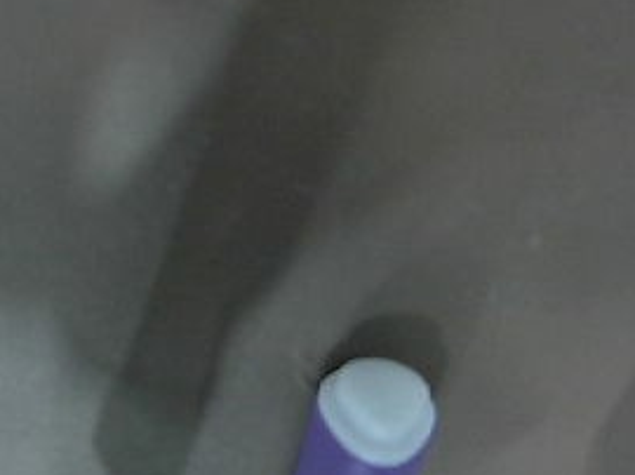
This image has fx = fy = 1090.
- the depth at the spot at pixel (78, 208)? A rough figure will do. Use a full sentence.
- The spot at pixel (78, 208) sits 13 centimeters from the camera.
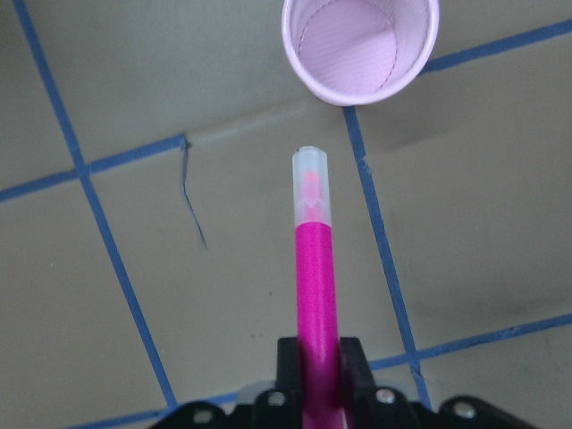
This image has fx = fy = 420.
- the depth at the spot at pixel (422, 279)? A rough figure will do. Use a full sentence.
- The spot at pixel (422, 279) sits 37 centimeters from the camera.
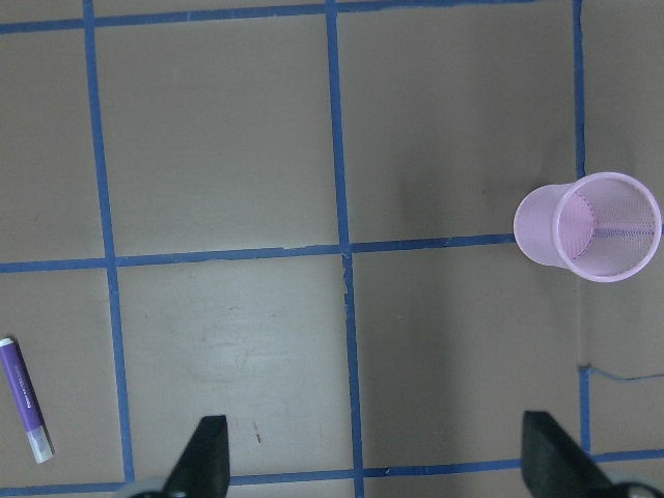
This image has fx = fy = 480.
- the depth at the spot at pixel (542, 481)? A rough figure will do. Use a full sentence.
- The spot at pixel (542, 481) sits 13 centimeters from the camera.
